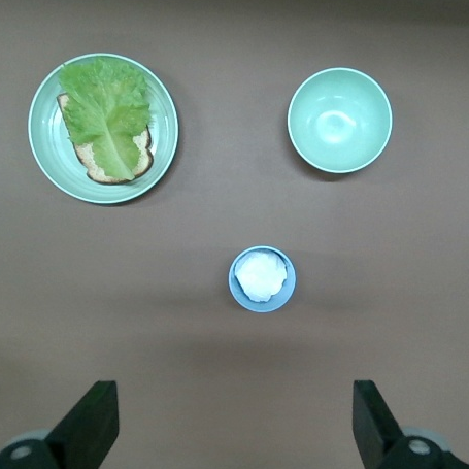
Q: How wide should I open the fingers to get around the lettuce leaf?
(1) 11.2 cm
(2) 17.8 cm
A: 1
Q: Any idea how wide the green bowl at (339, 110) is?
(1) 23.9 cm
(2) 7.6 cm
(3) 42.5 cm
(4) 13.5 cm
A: 4
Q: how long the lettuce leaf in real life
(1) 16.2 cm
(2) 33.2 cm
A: 1
